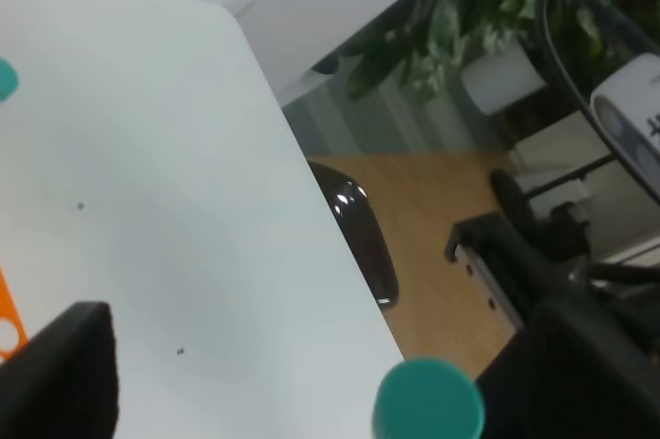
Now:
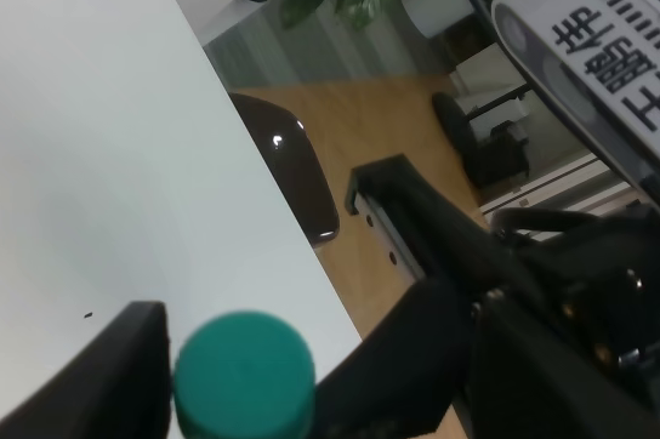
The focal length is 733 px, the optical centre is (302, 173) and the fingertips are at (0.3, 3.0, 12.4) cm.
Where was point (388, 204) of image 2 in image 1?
[487, 255]
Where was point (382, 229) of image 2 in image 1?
[482, 278]
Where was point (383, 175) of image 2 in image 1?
[482, 228]
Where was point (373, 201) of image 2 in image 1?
[472, 252]
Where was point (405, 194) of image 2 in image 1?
[503, 246]
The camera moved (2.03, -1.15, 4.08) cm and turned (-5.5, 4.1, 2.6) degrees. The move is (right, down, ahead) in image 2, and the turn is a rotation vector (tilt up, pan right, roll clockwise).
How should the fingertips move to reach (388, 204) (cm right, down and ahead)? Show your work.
Same point in image 1: (487, 255)
Lens distortion: small
Corrected for the turn = (487, 255) rotated by (5.5, -4.1, -2.6) degrees = (433, 176)
Disparity in x = 433 - 388 = 45 px
Pixels from centre = 433 - 302 = 131 px
Depth = (focal length * move right - pixels from centre * move ahead) / disparity = (733 * 2.03 - 131 * 4.08) / 45 = (1487.99 - 534.48) / 45 = 953.51 / 45 = 21.2 cm
Right of the camera = (x - centre x) * depth / focal length = (388 - 302) * 21.2 / 733 = 2.5 cm
Down from the camera = (y - centre y) * depth / focal length = (204 - 173) * 21.2 / 733 = 0.9 cm
Offset = (right, down, depth) - fingertips = (2.5, 0.9, 21.2) - (0.3, 3.0, 12.4) = (2.2, -2.1, 8.8) cm
Is that point where the fingertips would close? no
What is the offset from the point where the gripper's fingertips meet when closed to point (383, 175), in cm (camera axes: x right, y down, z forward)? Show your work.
Same point in image 1: (482, 228)
Lens distortion: small
Corrected for the turn = (482, 228) rotated by (5.5, -4.1, -2.6) degrees = (428, 150)
Disparity in x = 428 - 383 = 45 px
Pixels from centre = 428 - 302 = 126 px
Depth = (focal length * move right - pixels from centre * move ahead) / disparity = (733 * 2.03 - 126 * 4.08) / 45 = (1487.99 - 514.08) / 45 = 973.91 / 45 = 21.6 cm
Right of the camera = (x - centre x) * depth / focal length = (383 - 302) * 21.6 / 733 = 2.4 cm
Down from the camera = (y - centre y) * depth / focal length = (175 - 173) * 21.6 / 733 = 0.1 cm
Offset = (right, down, depth) - fingertips = (2.4, 0.1, 21.6) - (0.3, 3.0, 12.4) = (2.1, -2.9, 9.2) cm
Is that point where the fingertips would close? no
